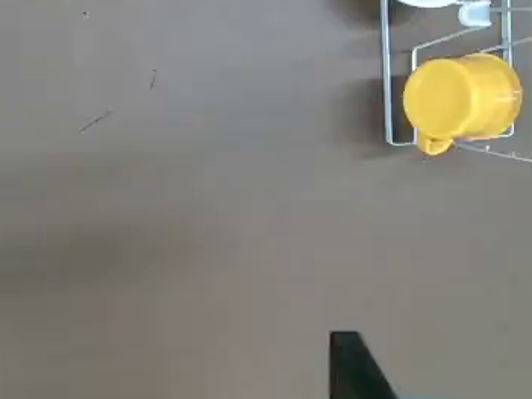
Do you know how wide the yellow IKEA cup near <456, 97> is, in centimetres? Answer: 9.8
